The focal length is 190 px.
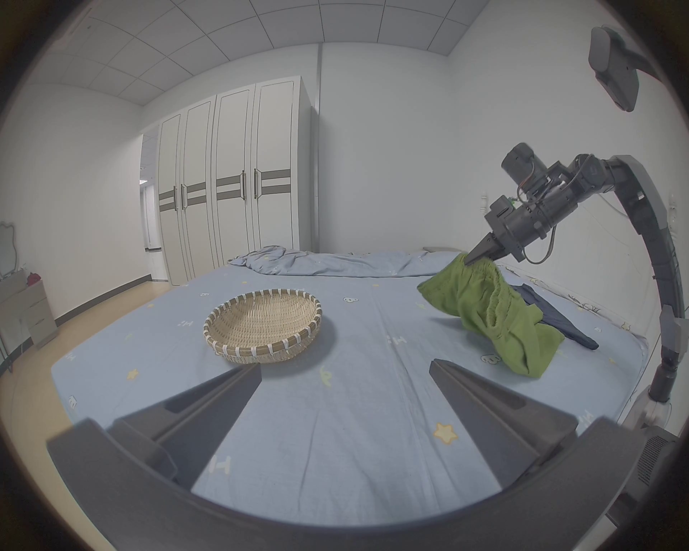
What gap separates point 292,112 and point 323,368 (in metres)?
1.68

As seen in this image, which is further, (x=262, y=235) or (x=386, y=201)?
(x=386, y=201)

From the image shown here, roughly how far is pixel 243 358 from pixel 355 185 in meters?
1.84

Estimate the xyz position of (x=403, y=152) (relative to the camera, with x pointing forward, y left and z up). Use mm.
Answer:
(1641, -592, 1256)

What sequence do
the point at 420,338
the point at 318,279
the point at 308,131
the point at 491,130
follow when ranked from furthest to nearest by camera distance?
the point at 308,131 > the point at 491,130 > the point at 318,279 > the point at 420,338

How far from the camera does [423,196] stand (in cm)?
176.5

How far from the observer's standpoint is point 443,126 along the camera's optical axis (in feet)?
4.96

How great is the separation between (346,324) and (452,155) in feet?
7.06

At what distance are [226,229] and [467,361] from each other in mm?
1755

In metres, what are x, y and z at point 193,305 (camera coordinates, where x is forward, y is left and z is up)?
(0.565, 0.558, -0.111)

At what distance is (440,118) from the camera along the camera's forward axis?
148.0 centimetres

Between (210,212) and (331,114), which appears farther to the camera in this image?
(331,114)

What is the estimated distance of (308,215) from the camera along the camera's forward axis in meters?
1.73

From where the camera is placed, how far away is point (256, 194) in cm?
131.6

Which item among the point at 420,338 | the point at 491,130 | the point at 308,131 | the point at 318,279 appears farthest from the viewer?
the point at 308,131

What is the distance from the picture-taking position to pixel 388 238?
74.95 inches

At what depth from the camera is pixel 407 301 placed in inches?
25.12

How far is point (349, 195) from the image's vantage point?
1.79 meters

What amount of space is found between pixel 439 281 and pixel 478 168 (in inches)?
65.84

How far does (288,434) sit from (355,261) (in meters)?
0.86

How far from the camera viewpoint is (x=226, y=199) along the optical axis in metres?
1.32

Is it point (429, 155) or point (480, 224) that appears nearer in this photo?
point (480, 224)

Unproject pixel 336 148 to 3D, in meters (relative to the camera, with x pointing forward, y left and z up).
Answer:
(1.650, 0.083, 1.278)
